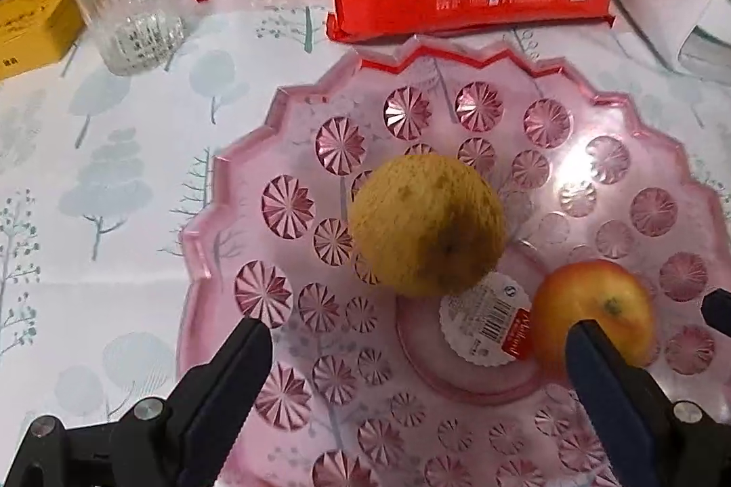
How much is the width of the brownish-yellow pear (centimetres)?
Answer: ~6.4 centimetres
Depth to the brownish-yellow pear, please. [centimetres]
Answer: ~16.4 centimetres
